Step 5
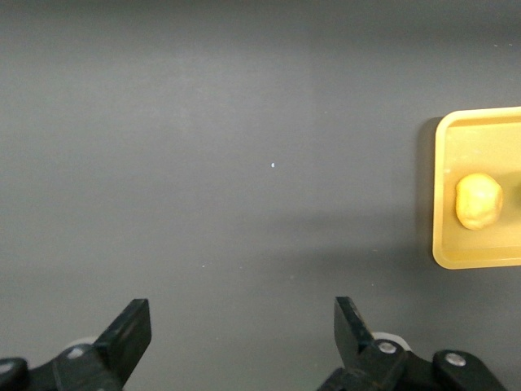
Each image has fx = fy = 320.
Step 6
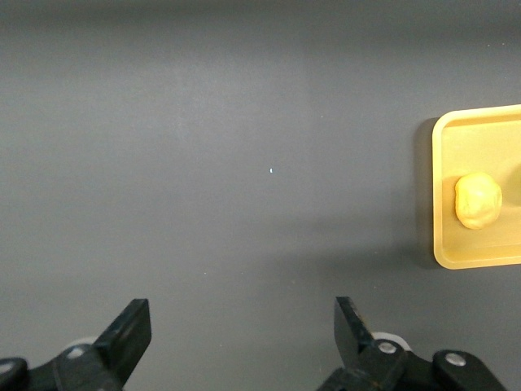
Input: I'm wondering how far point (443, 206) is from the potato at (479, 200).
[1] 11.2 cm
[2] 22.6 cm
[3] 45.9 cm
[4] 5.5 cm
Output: 4
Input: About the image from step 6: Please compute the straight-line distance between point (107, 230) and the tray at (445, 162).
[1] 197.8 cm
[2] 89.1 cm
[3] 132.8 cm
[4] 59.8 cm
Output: 4
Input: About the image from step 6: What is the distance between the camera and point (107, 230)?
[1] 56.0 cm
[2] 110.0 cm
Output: 1
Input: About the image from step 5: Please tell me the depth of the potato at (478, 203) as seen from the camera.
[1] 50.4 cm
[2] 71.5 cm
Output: 1
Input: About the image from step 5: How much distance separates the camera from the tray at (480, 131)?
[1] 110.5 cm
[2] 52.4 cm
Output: 2
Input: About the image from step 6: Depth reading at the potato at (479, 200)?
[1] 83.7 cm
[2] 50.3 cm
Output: 2
